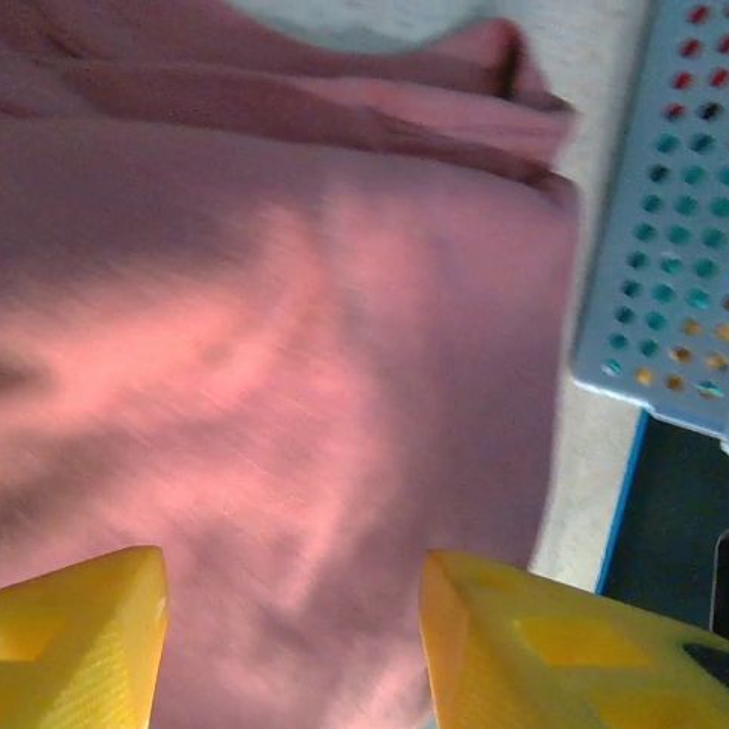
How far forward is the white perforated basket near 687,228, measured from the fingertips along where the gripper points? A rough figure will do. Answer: Approximately 225 millimetres.
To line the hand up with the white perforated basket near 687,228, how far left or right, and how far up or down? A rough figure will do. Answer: Right: 195 millimetres, then up: 1 millimetre.
